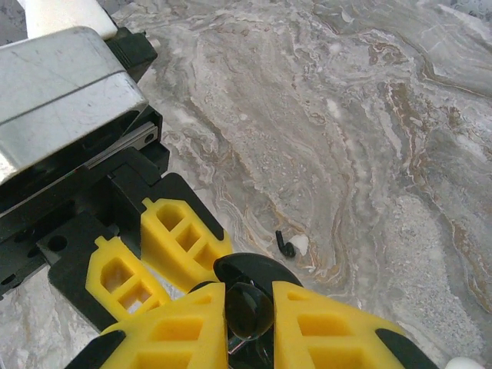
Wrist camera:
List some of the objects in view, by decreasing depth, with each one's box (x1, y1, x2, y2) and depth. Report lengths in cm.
- white fragment: [289, 234, 309, 256], 30.7 cm
- small black hook: [275, 231, 296, 258], 29.5 cm

